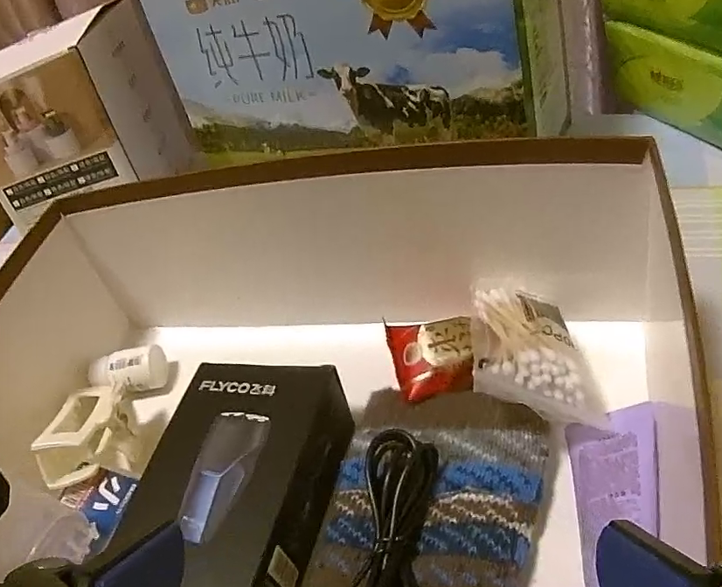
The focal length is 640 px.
[INFO] depth of pixel column 182, row 435 (mm): 301
[INFO] far object pixel column 199, row 165 vs pixel column 150, row 222: pixel column 199, row 165
[INFO] pixel column 247, row 340 or pixel column 429, row 218 nearer camera: pixel column 429, row 218
